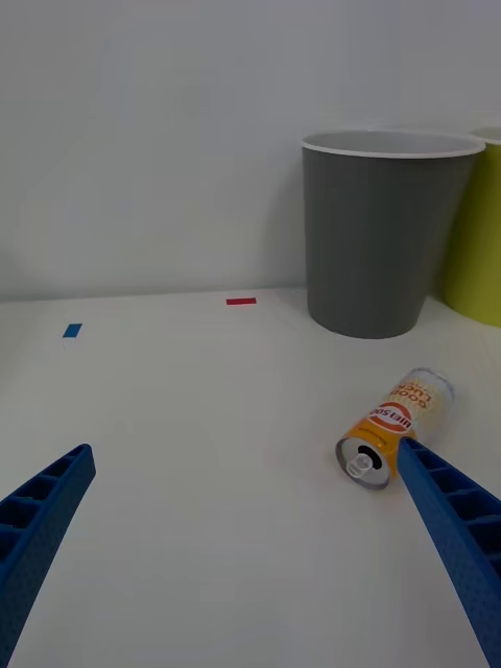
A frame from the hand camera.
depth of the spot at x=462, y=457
36.1 centimetres
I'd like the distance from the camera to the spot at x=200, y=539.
30.6 centimetres
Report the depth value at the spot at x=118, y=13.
46.7 centimetres
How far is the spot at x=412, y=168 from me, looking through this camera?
40.2 centimetres
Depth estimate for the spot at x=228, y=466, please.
36.4 centimetres
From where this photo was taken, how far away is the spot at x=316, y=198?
47.8 centimetres
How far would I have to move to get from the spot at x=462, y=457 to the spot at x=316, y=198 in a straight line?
31.3 centimetres
